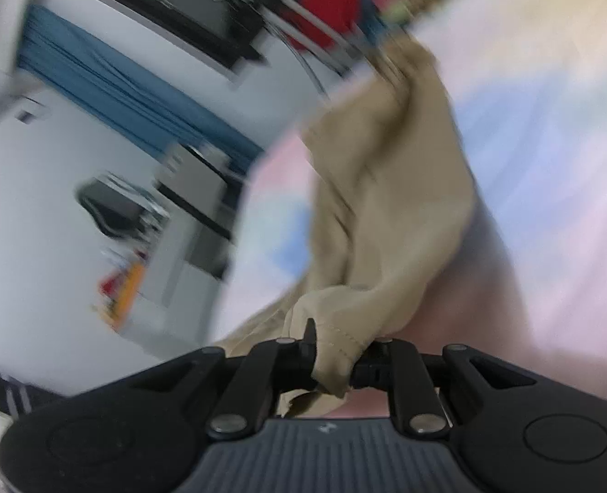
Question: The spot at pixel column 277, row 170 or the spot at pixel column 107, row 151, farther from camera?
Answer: spot at pixel column 107, row 151

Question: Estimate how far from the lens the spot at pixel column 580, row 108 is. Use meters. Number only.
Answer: 0.23

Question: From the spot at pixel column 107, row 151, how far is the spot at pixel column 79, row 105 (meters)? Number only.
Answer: 0.43

